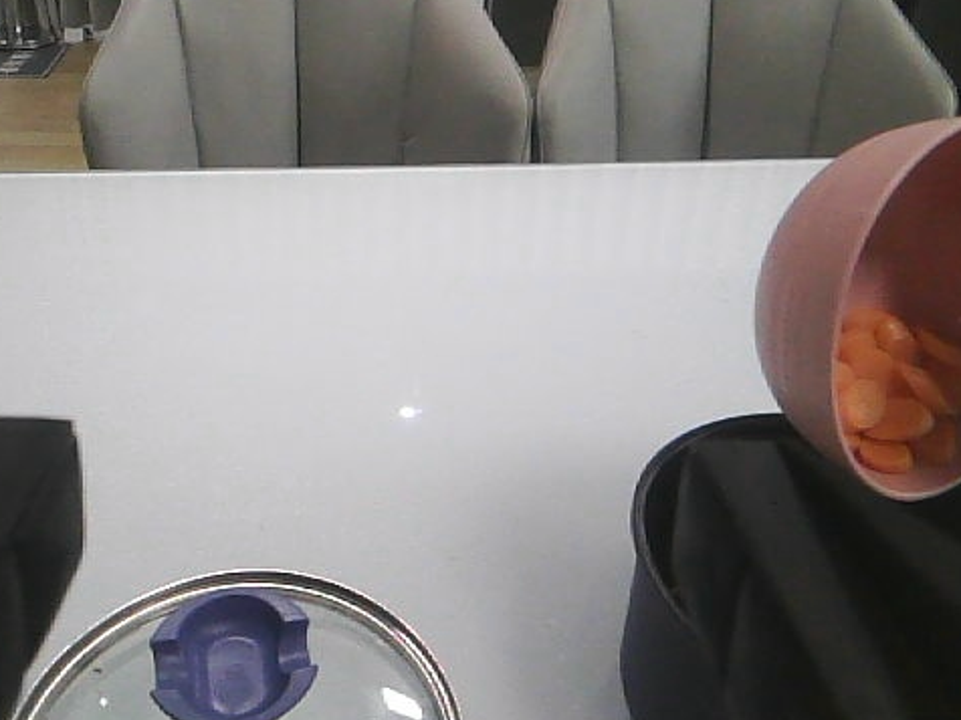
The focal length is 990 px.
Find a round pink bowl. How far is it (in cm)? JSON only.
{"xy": [826, 273], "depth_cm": 30.4}
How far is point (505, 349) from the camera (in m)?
0.639
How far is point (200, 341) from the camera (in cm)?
63.7
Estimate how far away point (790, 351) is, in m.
0.319
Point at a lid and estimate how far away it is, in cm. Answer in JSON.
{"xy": [239, 680], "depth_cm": 34.7}
